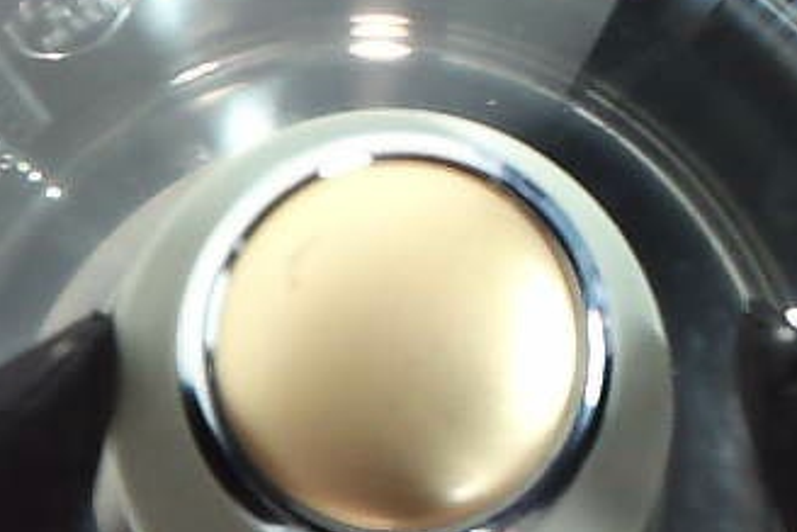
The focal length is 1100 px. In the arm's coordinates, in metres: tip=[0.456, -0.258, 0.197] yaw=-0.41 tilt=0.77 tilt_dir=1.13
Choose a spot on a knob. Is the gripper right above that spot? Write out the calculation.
Knob: at (402, 351)
Spot straight below the gripper: (425, 343)
Gap right in the image: about -0.002 m
Gap up in the image: about -0.004 m
Image right, in the arm's axes = (cos(yaw), sin(yaw)) = (cos(-0.41), sin(-0.41)) = (0.917, -0.399)
Image up, in the arm's axes = (-sin(yaw), cos(yaw)) = (0.399, 0.917)
Move = gap right * image right + gap up * image up = -0.002 * (0.917, -0.399) + (-0.004) * (0.399, 0.917) = (-0.003, -0.003) m
New position = tip + move = (0.456, -0.258) + (-0.003, -0.003) = (0.453, -0.261) m
Length of the move = sqrt((-0.003)^2 + (-0.003)^2) = 0.004 m
Lined up (within 0.02 m)? 0.004 < 0.02, so yes
